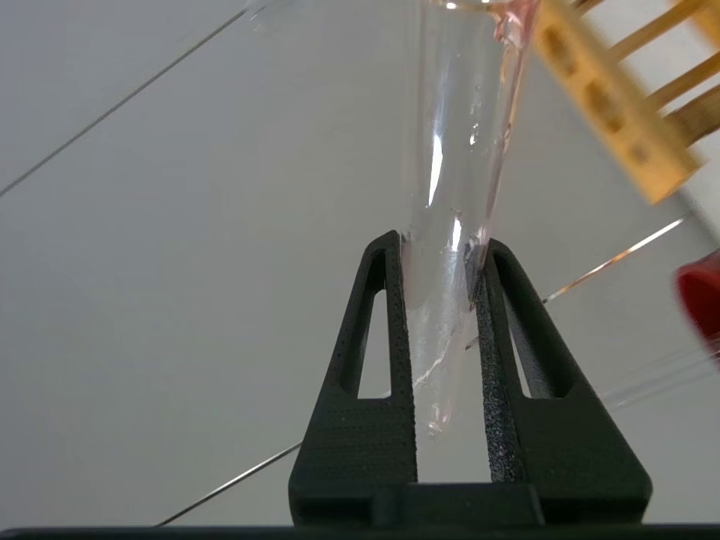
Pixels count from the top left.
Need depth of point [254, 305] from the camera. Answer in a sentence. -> The depth of point [254, 305] is 46.6cm.
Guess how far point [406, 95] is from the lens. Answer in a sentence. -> From the viewpoint of this photo, point [406, 95] is 43.5cm away.
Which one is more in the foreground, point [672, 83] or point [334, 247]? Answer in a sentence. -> Of point [672, 83] and point [334, 247], the camera is closer to point [672, 83].
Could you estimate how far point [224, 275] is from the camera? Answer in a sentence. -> Looking through the camera, point [224, 275] is about 47.9cm away.
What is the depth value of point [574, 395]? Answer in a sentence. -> Looking through the camera, point [574, 395] is about 7.8cm away.
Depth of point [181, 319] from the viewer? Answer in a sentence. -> Point [181, 319] sits 49.0cm from the camera.
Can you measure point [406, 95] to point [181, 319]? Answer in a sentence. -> The straight-line distance between point [406, 95] and point [181, 319] is 30.4cm.
